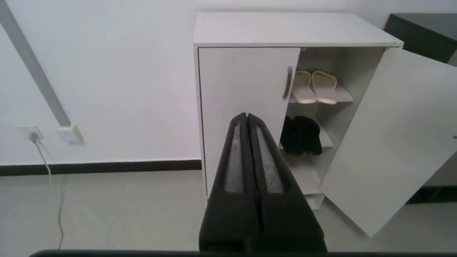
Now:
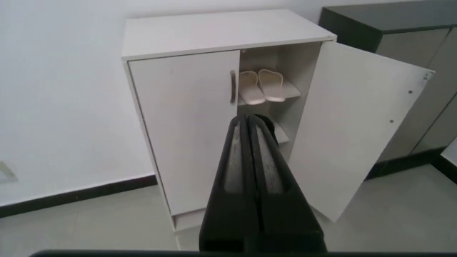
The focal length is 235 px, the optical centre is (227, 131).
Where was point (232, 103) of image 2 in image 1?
[284, 98]
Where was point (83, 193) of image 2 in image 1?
[133, 165]
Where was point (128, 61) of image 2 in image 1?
[199, 48]
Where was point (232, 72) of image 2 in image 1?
[289, 68]
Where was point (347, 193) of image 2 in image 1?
[389, 207]
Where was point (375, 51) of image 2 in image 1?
[447, 61]
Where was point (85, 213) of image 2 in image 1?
[132, 183]
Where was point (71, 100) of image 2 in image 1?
[138, 80]
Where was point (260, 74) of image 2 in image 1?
[314, 75]
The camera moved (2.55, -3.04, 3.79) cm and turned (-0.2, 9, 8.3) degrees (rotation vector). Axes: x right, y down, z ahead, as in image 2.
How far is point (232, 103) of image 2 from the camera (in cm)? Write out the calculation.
Match in image 1: (284, 98)
Lens distortion: small
With the camera's turn undone = (284, 98) rotated by (0.2, -9, -8.3) degrees = (241, 93)
Disparity in y = 93 − 103 = -10 px
Pixels from centre = 93 − 131 = -38 px
Depth = (focal length × move down − pixels from centre × move ahead) / disparity = (235 × (-3.04) − (-38) × 3.79) / (-10) = (-714.4 − (-144.02)) / (-10) = -570.38 / (-10) = 57.0 cm
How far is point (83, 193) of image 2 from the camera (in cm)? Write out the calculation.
Match in image 1: (133, 165)
Lens distortion: small
With the camera's turn undone = (133, 165) rotated by (0.2, -9, -8.3) degrees = (94, 184)
Disparity in x = 94 − 83 = 11 px
Pixels from centre = 94 − 227 = -133 px
Depth = (focal length × move right − pixels from centre × move ahead) / disparity = (235 × 2.55 − (-133) × 3.79) / 11 = (599.25 − (-504.07)) / 11 = 1103.32 / 11 = 100.3 cm
